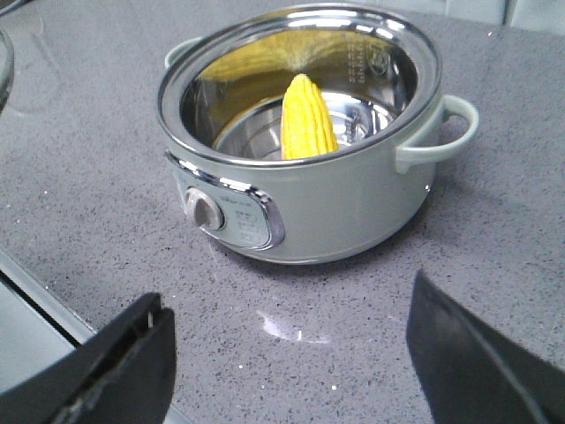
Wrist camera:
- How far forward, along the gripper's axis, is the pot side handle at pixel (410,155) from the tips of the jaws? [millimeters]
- About 198mm along the axis.
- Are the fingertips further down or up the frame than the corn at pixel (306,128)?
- In the frame, the fingertips appear further down.
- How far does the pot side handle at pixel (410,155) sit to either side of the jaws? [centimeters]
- Probably 8.7cm to the right.
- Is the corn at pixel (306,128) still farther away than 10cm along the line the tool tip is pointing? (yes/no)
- Yes
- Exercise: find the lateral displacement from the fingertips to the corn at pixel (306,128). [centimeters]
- 1.9cm to the right, more or less.
